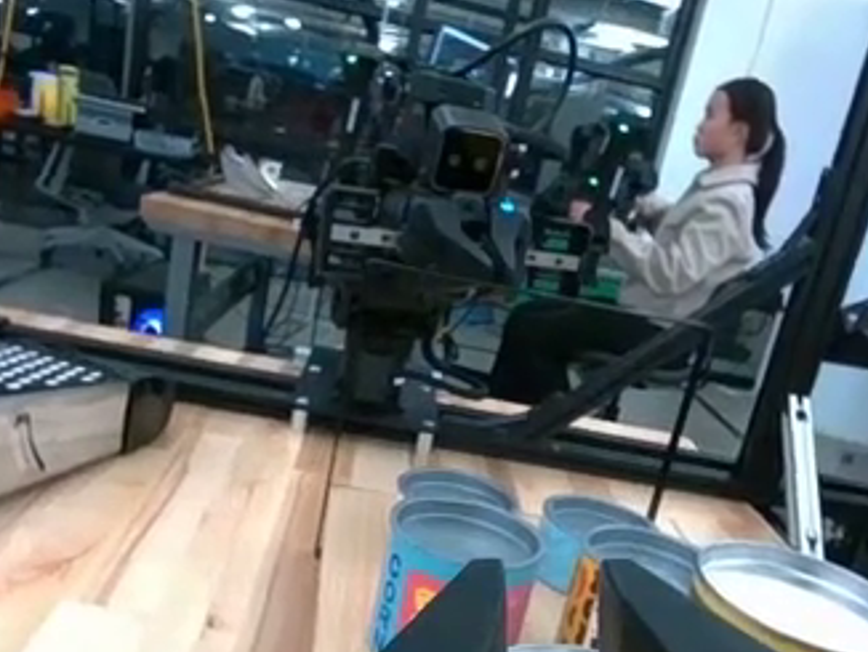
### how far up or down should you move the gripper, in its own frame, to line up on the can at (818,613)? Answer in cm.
Go 7.4 cm down.

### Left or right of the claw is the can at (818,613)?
Right, as far as I can tell.

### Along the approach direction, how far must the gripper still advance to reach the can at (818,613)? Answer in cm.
12.1 cm along the approach axis.

